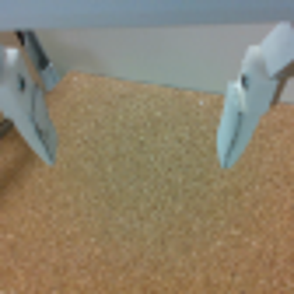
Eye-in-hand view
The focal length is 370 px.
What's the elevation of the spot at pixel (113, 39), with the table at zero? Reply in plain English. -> It's 2.6 in up.
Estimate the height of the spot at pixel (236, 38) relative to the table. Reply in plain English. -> It's 3.2 in up.
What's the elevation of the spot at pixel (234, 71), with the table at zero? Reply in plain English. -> Its height is 1.3 in.
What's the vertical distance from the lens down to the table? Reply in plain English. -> It's 13.0 in up.
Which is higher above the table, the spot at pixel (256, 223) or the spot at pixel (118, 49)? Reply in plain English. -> It's the spot at pixel (118, 49).
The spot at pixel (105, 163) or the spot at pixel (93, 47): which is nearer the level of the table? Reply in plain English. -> The spot at pixel (105, 163) is lower.
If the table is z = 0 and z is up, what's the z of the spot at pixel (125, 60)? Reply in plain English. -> Its height is 1.3 in.
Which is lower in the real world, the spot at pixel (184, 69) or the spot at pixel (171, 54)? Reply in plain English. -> The spot at pixel (184, 69) is lower.
